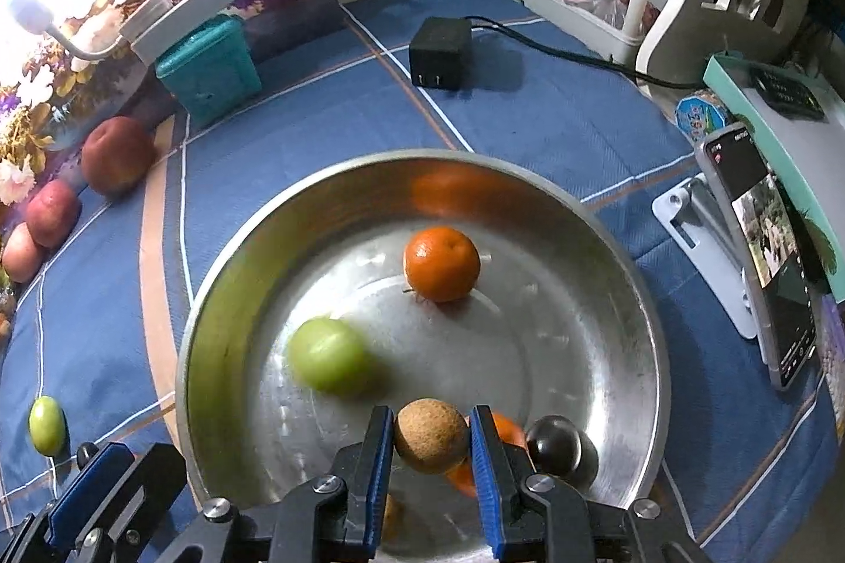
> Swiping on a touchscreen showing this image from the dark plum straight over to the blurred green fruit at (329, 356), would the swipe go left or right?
left
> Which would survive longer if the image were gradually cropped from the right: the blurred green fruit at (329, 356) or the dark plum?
the blurred green fruit
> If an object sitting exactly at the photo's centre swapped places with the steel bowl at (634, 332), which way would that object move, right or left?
right
